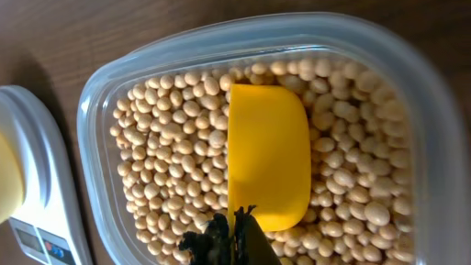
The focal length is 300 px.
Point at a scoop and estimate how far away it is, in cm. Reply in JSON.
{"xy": [268, 141], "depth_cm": 11.1}
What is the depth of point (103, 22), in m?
0.24
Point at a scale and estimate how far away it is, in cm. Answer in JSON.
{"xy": [46, 220], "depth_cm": 32.2}
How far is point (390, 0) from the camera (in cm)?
13.1
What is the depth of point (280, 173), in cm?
11.1
